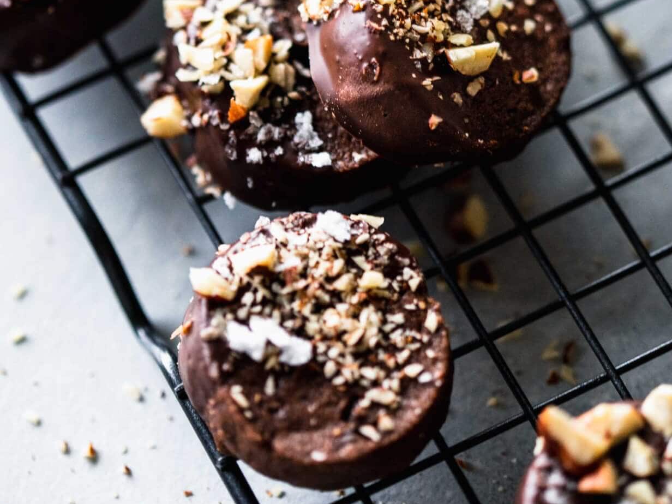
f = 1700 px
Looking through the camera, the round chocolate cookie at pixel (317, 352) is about 0.308 m away.
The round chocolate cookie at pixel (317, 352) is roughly 0.051 m across.
